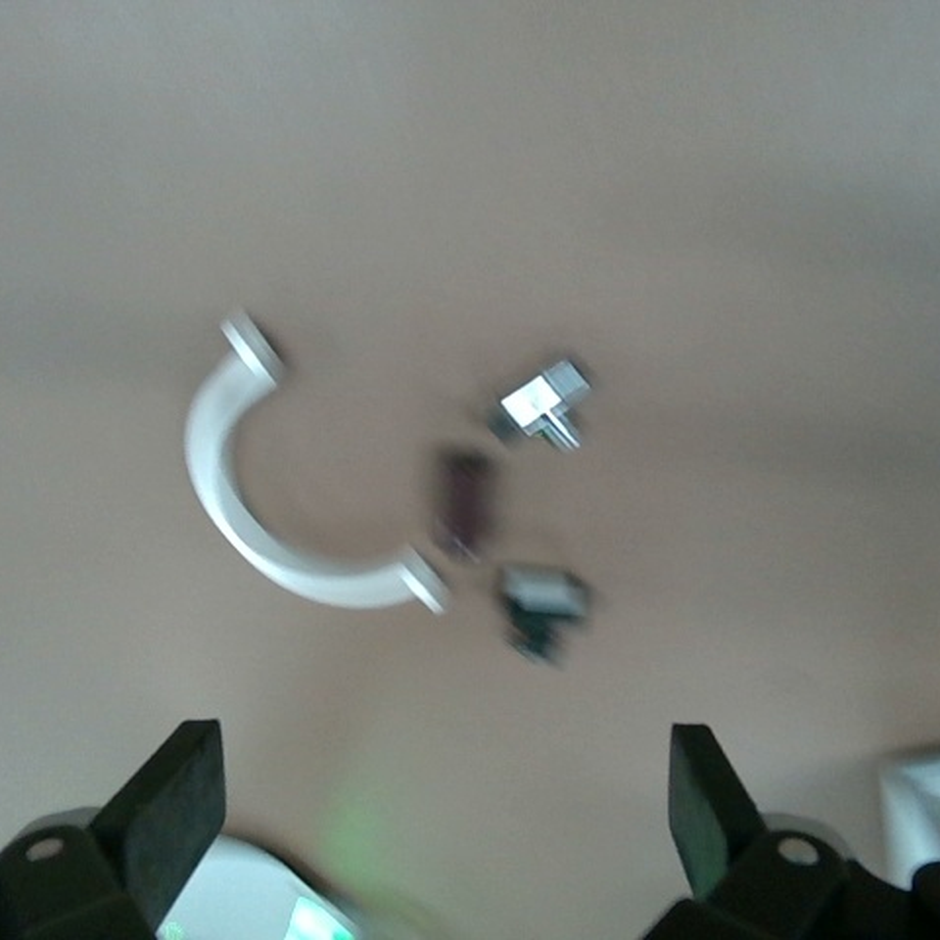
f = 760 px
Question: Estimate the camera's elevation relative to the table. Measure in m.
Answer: 0.412

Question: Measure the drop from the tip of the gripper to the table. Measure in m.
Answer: 0.294

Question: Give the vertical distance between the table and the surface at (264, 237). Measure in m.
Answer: 0.000

